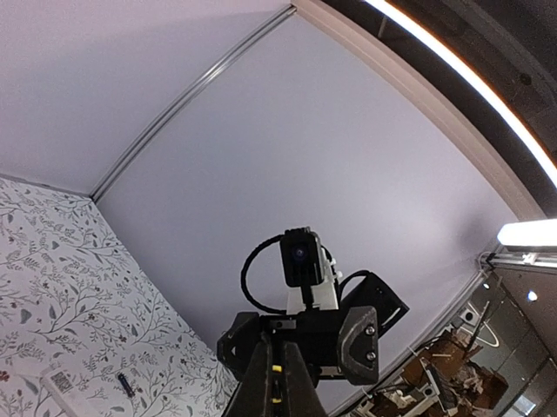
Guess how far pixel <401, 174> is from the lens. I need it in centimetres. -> 79.9 cm
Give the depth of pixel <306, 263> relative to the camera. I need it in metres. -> 0.270 m
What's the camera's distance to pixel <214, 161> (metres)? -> 0.860 m
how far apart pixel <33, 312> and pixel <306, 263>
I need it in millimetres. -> 437 mm
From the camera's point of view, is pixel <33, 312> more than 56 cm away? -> nope
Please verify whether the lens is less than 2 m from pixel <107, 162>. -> yep
